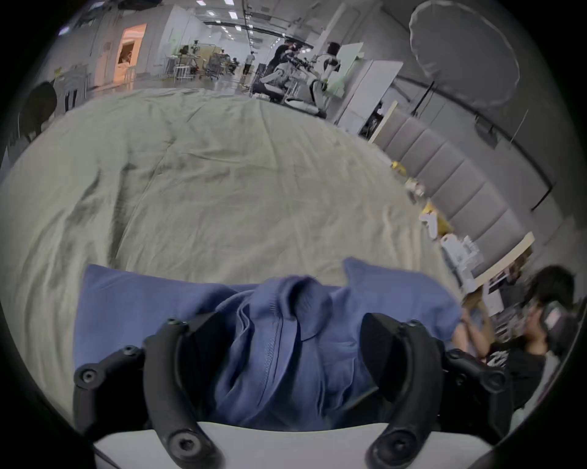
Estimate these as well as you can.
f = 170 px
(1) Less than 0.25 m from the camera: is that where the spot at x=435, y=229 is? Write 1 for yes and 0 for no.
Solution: 0
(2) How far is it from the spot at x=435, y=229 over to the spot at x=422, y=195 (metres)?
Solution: Looks like 0.247 m.
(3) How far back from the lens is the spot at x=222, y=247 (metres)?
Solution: About 0.173 m.
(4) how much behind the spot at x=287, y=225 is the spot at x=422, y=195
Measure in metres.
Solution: Something like 0.424 m.
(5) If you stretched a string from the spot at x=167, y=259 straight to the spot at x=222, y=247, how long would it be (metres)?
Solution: Estimated: 0.060 m.
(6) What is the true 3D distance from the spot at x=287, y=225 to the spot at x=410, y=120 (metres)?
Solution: Best guess: 1.180 m.
